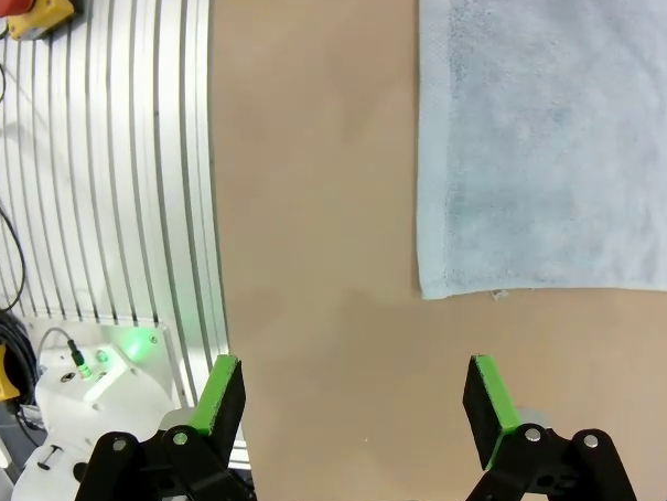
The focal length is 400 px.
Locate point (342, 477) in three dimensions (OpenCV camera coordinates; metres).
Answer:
(0.007, 0.203, 0.320)

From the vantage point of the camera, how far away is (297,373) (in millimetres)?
285

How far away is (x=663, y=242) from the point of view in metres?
0.240

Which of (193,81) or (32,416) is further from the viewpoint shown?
(32,416)

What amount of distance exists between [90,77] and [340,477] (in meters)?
0.478

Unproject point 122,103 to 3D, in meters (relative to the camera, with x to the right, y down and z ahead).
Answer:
(-0.221, -0.155, 0.361)

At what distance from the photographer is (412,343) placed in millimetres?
274

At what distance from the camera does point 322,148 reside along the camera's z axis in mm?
236

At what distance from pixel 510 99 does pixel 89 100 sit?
1.340 feet

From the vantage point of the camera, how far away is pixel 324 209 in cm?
24.7

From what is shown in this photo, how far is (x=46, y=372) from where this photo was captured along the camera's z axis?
0.421 meters

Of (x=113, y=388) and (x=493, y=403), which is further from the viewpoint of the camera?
(x=113, y=388)

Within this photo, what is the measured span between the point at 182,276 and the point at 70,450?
22.9 centimetres

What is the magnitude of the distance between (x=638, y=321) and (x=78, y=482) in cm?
52.7

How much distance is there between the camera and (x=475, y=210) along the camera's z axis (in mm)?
243

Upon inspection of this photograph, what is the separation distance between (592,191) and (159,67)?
0.399m

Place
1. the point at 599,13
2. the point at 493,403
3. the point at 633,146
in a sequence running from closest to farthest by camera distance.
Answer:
the point at 493,403 → the point at 599,13 → the point at 633,146

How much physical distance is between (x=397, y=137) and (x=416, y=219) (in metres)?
0.052

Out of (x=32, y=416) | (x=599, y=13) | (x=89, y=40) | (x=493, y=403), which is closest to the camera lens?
(x=493, y=403)

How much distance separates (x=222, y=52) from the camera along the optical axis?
0.218 m

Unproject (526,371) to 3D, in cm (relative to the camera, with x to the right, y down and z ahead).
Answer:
(15.1, 9.4, 27.9)

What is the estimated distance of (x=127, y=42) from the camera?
0.341m

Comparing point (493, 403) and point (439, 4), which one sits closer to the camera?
point (493, 403)
